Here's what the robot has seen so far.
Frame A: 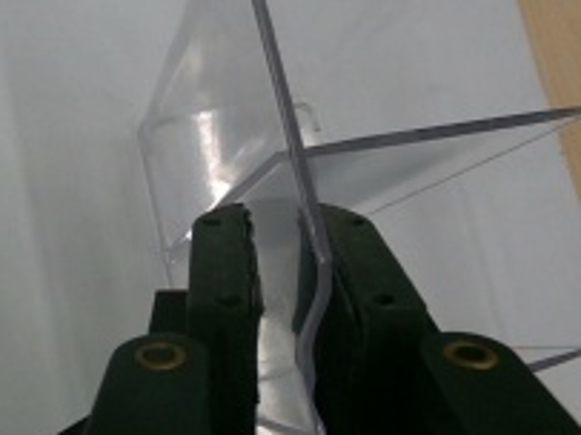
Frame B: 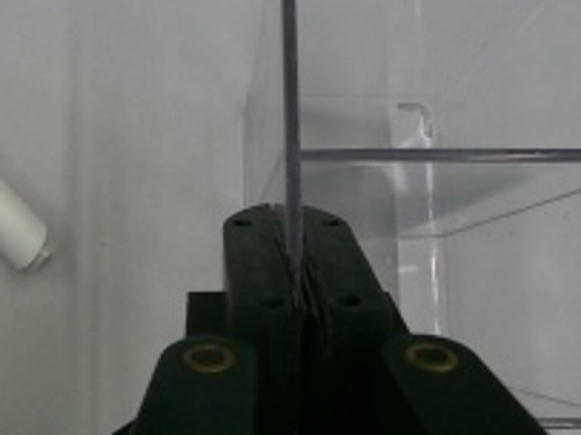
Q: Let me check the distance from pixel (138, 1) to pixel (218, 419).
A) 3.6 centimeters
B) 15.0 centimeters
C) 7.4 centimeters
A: B) 15.0 centimeters
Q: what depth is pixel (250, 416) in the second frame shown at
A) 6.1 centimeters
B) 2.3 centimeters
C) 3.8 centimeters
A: A) 6.1 centimeters
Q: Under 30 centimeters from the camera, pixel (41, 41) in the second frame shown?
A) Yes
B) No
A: A) Yes
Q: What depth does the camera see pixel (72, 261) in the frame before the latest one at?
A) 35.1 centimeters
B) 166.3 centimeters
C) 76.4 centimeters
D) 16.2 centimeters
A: D) 16.2 centimeters
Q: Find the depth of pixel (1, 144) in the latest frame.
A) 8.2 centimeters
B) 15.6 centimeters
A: B) 15.6 centimeters
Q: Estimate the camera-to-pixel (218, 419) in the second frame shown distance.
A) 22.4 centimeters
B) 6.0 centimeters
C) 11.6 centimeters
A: B) 6.0 centimeters
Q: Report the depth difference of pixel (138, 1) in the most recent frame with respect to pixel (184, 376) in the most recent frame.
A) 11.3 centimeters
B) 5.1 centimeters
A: A) 11.3 centimeters
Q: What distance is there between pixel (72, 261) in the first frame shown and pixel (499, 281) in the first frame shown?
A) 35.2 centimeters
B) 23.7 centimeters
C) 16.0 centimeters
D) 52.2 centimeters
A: C) 16.0 centimeters
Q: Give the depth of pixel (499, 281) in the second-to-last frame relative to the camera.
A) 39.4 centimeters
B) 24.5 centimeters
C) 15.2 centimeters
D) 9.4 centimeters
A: B) 24.5 centimeters
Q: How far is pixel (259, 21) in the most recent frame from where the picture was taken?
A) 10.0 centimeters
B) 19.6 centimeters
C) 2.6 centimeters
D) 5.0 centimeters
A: B) 19.6 centimeters
